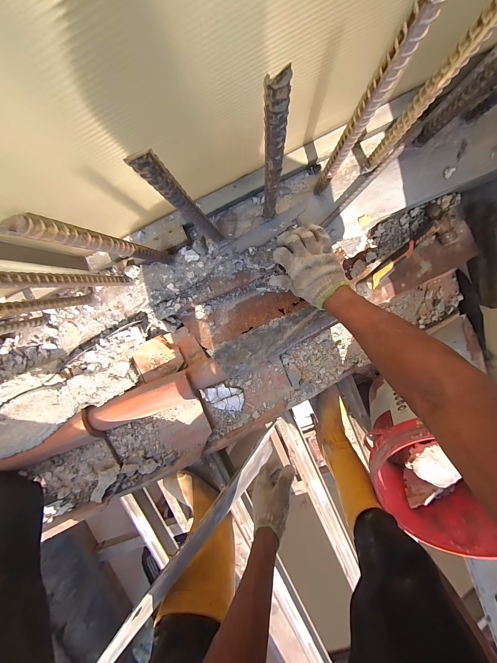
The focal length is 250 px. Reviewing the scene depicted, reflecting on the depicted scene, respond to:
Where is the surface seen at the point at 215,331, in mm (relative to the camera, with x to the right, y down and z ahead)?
(-80, 0, 579)

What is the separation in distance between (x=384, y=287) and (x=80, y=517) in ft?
2.961

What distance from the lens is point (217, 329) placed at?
58.1 centimetres

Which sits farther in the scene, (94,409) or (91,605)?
(91,605)

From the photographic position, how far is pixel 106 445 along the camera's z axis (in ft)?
1.715

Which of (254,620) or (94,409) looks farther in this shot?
(94,409)

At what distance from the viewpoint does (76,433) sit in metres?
0.479

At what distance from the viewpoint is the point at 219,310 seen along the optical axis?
0.589 meters

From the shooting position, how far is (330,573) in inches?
34.19

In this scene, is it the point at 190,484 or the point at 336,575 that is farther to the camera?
the point at 336,575

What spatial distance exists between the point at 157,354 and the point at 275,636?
1150 millimetres

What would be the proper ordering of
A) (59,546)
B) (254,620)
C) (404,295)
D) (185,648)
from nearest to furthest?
1. (254,620)
2. (185,648)
3. (404,295)
4. (59,546)

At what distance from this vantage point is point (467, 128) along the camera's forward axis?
46.1 cm

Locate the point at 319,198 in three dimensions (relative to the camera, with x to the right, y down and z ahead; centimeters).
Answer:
(13.9, -26.1, 48.8)

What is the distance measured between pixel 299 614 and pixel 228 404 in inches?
28.23

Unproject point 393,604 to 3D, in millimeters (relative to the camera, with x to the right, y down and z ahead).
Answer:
(253, 479, 432)

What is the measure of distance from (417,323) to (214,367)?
2.122 ft

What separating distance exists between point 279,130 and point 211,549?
0.825 m

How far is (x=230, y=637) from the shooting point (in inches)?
12.24

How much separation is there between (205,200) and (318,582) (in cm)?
125.4

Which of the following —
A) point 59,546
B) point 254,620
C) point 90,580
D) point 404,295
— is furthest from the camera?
point 90,580

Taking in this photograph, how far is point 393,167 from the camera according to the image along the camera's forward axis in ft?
1.548

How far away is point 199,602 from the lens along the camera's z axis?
528 mm
